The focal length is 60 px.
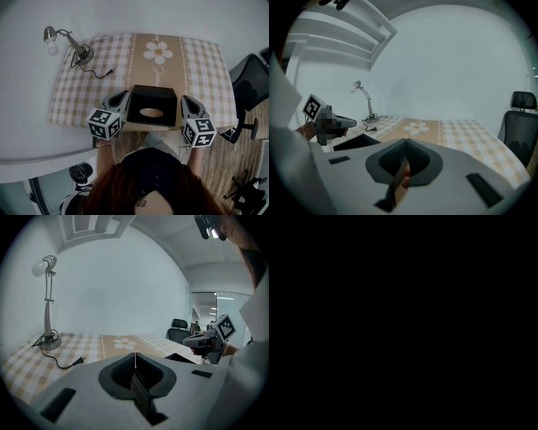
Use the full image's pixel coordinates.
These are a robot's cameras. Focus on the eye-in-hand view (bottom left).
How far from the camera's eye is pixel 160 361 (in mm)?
69

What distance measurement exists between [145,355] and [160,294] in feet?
3.017

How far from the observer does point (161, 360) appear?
7.1 cm

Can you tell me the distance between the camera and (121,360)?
0.076m

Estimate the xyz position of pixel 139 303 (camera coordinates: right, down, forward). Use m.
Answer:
(0.056, -0.197, 0.668)

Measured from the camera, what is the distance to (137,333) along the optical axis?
71.5cm

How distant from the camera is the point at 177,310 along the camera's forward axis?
3.998 ft

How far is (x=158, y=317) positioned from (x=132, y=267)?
698mm

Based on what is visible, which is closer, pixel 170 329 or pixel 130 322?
pixel 130 322

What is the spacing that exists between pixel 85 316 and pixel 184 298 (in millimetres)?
2061

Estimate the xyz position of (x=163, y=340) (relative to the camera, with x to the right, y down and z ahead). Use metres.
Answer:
(0.310, 0.198, 0.614)

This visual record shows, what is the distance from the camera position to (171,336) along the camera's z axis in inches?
41.91

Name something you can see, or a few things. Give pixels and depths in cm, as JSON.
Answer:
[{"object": "box", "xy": [181, 357], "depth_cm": 18.5}]

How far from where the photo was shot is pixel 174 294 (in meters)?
1.052

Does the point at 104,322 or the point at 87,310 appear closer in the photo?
the point at 87,310

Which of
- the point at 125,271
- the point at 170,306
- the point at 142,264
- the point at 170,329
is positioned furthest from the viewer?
the point at 170,329

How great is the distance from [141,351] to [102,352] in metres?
0.224

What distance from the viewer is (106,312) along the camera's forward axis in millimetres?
506
